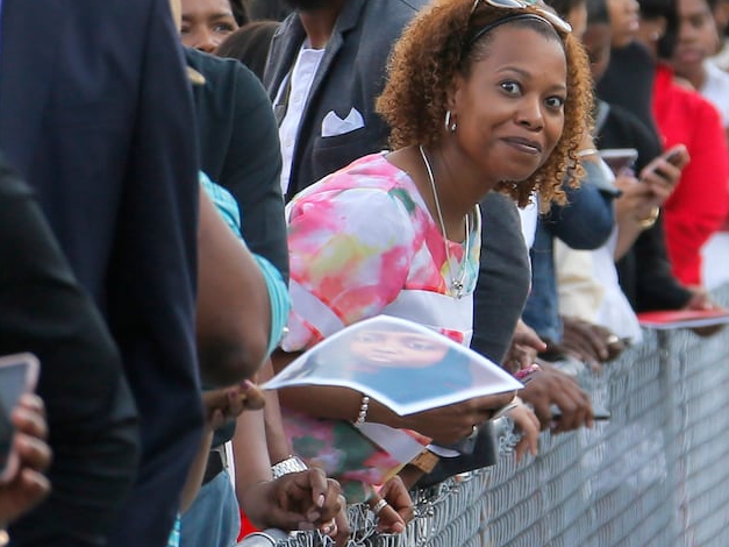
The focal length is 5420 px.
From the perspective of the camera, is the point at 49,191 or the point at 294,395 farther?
the point at 294,395

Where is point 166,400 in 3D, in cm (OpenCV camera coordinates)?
(-24, 16, 662)

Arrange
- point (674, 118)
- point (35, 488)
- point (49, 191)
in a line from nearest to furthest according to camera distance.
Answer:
point (35, 488) → point (49, 191) → point (674, 118)

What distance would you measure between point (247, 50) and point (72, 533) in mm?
5413

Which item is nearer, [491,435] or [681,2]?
[491,435]

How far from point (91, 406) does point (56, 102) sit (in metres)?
0.51

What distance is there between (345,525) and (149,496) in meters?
1.32

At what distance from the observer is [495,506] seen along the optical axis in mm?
9680

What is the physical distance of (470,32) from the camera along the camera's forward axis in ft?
33.7

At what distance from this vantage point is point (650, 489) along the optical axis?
493 inches

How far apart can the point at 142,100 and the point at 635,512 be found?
19.1ft

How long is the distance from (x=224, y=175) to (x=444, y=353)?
21.7 inches

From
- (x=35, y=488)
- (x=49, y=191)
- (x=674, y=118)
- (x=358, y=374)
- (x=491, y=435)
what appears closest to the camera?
(x=35, y=488)

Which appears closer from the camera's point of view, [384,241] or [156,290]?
[156,290]

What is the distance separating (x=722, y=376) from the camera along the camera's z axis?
1415cm

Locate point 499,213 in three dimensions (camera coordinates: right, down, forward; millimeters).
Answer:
(259, -115, 10434)

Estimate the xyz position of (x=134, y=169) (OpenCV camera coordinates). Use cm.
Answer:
(-28, -13, 651)

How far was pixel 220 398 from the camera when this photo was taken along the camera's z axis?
7.75 m

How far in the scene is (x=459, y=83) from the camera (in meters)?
10.0

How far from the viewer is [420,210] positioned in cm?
955

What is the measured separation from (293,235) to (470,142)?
567mm

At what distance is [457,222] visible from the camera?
32.4ft

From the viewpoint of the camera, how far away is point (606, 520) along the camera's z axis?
11.6 meters
